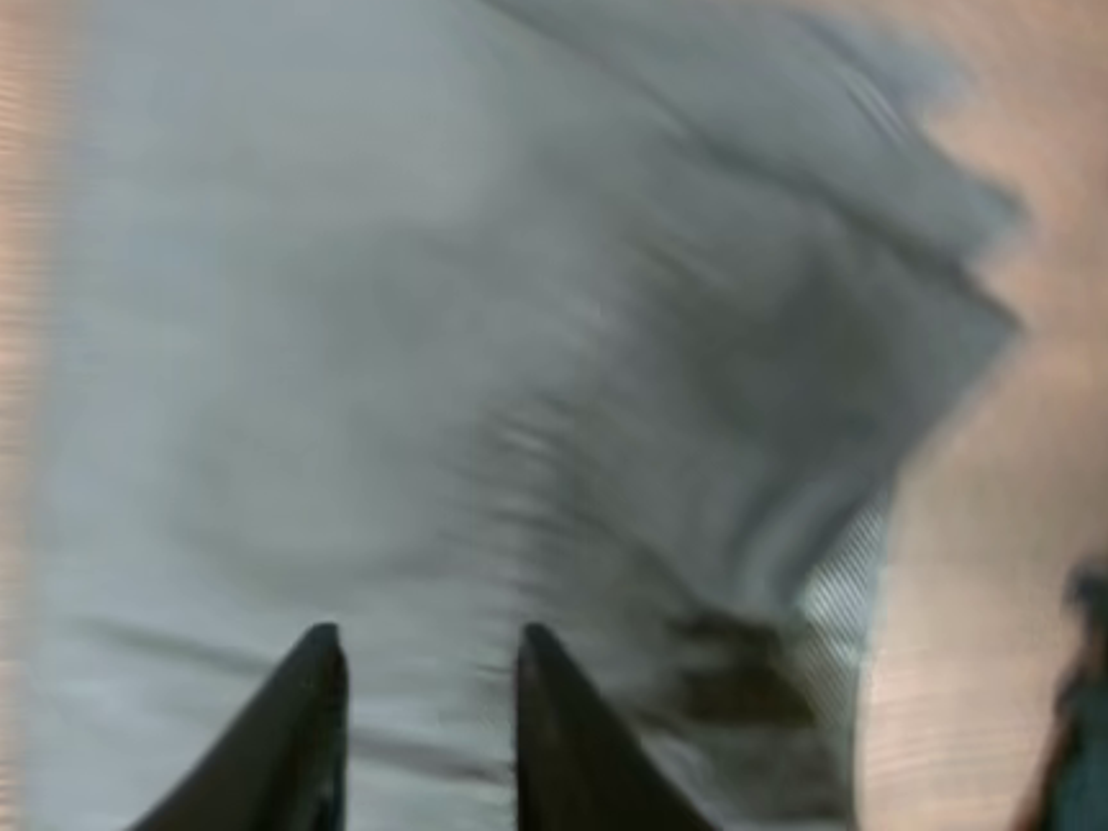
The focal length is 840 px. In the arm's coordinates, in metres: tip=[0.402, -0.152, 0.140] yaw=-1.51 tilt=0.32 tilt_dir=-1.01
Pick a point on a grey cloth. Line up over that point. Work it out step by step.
Grey cloth: pixel (388, 293)
Where the gripper would land: (286, 335)
Gap right in the image: about 0.030 m
Gap up in the image: about 0.010 m
Image right, in the arm's axes = (cos(yaw), sin(yaw)) = (cos(-1.51), sin(-1.51)) = (0.061, -0.998)
Image up, in the arm's axes = (-sin(yaw), cos(yaw)) = (0.998, 0.061)
Move = gap right * image right + gap up * image up = 0.030 * (0.061, -0.998) + 0.010 * (0.998, 0.061) = (0.012, -0.029) m
Goal = tip + move = (0.402, -0.152) + (0.012, -0.029) = (0.414, -0.181) m
Length of the move = sqrt(0.012^2 + (-0.029)^2) = 0.031 m
Lined up before moving (within 0.02 m)? 0.031 >= 0.02, so no
